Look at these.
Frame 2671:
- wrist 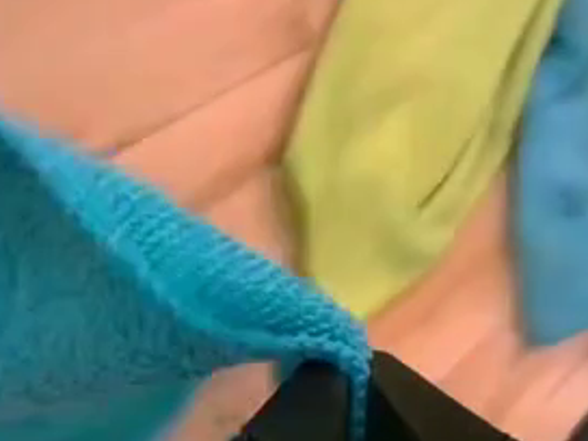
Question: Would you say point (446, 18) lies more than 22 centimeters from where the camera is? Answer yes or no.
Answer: Yes

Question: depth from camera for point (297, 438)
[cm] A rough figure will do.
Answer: Seen from the camera, point (297, 438) lies at a depth of 7 centimeters.

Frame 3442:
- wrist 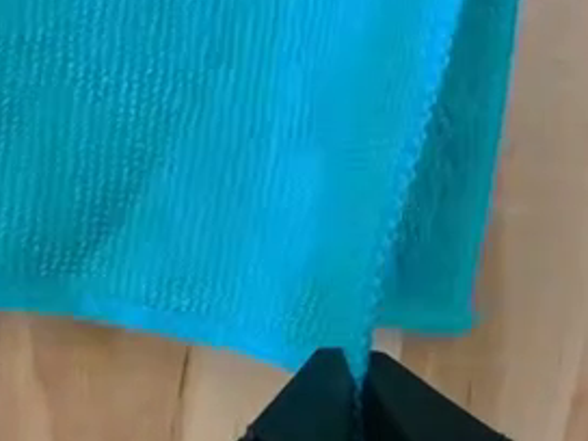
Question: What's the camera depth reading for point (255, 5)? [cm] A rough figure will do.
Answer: By my estimate, point (255, 5) is 13 centimeters from the camera.

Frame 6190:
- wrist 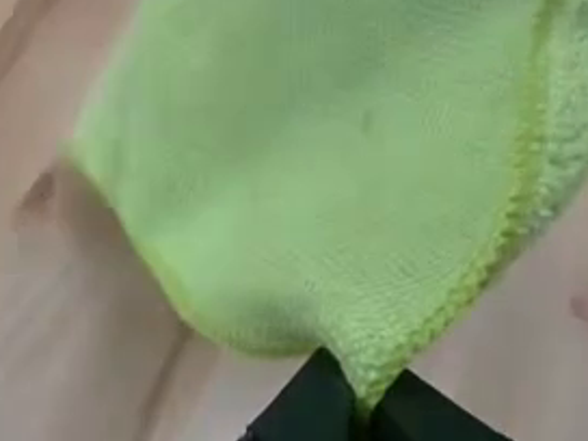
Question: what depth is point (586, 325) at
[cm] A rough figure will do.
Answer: The depth of point (586, 325) is 30 centimeters.

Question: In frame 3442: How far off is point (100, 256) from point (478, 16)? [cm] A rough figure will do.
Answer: In the real scene, point (478, 16) and point (100, 256) are separated by 9 centimeters, point to point.

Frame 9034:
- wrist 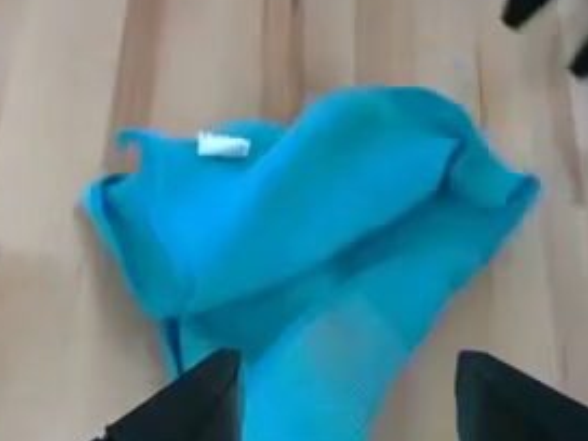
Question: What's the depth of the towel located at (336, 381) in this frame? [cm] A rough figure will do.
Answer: The distance between the lens and the towel located at (336, 381) is 27 centimeters.

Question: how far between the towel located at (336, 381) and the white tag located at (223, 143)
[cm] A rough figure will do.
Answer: Going straight from the towel located at (336, 381) to the white tag located at (223, 143) covers 12 centimeters.

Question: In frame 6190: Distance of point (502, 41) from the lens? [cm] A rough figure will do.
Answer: In camera coordinates, point (502, 41) has a depth of 10 centimeters.

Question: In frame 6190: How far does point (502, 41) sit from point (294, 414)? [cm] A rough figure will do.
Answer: Between point (294, 414) and point (502, 41), the distance is 6 centimeters.

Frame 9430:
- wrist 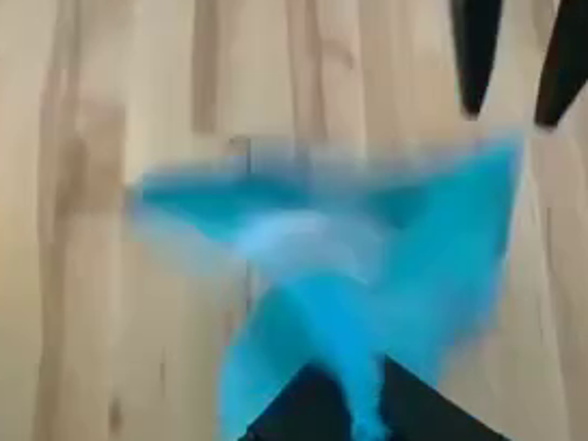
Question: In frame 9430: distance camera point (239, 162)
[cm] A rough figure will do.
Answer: By my estimate, point (239, 162) is 50 centimeters from the camera.

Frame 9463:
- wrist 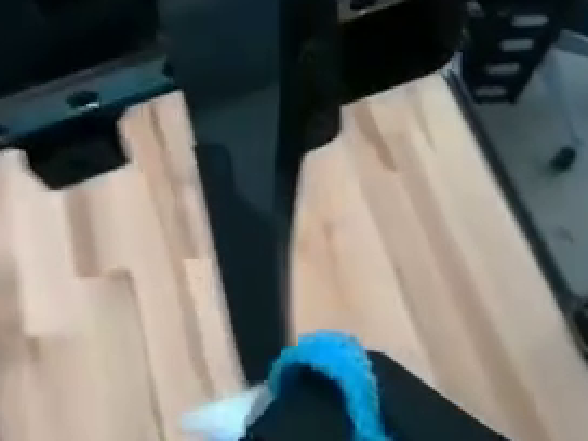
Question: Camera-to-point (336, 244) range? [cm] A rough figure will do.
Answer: The camera is separated from point (336, 244) by 63 centimeters.

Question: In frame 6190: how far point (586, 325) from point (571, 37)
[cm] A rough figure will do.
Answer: Taking depth into account, point (586, 325) and point (571, 37) are 24 centimeters apart.

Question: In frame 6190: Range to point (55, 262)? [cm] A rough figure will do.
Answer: The z-distance from the camera to point (55, 262) is 25 centimeters.

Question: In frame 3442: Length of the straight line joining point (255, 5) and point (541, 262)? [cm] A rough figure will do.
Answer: Between point (255, 5) and point (541, 262), the distance is 8 centimeters.

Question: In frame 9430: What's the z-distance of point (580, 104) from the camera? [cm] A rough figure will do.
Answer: The distance between the lens and point (580, 104) is 58 centimeters.

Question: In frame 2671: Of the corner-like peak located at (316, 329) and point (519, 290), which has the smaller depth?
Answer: In the depth comparison of the corner-like peak located at (316, 329) and point (519, 290), the closer one is the corner-like peak located at (316, 329).

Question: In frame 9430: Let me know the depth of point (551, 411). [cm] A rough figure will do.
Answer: The estimated depth of point (551, 411) from the camera is 48 centimeters.

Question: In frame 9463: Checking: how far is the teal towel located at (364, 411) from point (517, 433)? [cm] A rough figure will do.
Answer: From the teal towel located at (364, 411) to point (517, 433) it is 52 centimeters.

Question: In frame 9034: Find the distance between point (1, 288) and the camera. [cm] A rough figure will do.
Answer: Measured from the camera, point (1, 288) is 27 centimeters away.

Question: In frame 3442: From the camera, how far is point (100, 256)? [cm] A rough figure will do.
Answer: The camera depth at point (100, 256) is 13 centimeters.

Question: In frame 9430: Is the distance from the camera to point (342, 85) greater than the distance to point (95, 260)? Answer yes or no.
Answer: Yes

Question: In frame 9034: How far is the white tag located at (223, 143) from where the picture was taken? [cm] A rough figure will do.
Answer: The white tag located at (223, 143) has a depth from the camera of 31 centimeters.

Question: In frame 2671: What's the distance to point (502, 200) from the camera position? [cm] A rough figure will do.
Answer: The range from the camera to point (502, 200) is 47 centimeters.

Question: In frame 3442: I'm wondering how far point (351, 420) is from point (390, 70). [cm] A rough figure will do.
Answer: The direct distance between point (390, 70) and point (351, 420) works out to 8 centimeters.

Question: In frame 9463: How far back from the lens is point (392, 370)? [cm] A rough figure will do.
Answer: Relative to the camera, point (392, 370) sits at a depth of 10 centimeters.

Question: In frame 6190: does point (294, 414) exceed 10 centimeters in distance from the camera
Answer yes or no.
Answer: No

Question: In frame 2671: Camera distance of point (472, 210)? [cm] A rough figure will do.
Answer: The camera's distance to point (472, 210) comes out to 45 centimeters.

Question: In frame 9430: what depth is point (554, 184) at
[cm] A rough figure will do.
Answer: The estimated depth of point (554, 184) from the camera is 55 centimeters.

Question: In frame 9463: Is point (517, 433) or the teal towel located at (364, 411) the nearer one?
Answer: Between point (517, 433) and the teal towel located at (364, 411), the one closer to the camera is the teal towel located at (364, 411).

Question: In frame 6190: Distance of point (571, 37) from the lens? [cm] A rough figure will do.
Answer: Point (571, 37) lies at roughly 10 centimeters from the camera.

